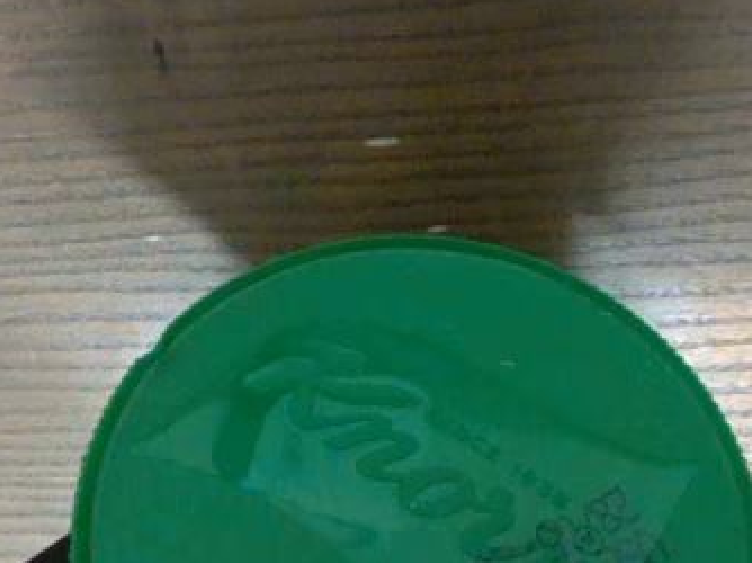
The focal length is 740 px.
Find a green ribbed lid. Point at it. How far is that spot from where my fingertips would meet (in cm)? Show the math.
Where the fingertips would meet: at (390, 548), depth ~ 9.5 cm
Green ribbed lid: at (419, 498), depth ~ 6.8 cm
Forward = object depth - fingertip depth = 6.8 - 9.5 = -2.7 cm
Right of the fingertips ~ 0.3 cm
Down from the fingertips ~ -1.4 cm
Straight-line distance = sqrt(forward**2 + right**2 + down**2) = sqrt((-2.7)**2 + 0.3**2 + (-1.4)**2) = 3.1 cm
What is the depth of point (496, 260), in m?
0.077
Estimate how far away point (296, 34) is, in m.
0.114
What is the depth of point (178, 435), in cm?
7.1
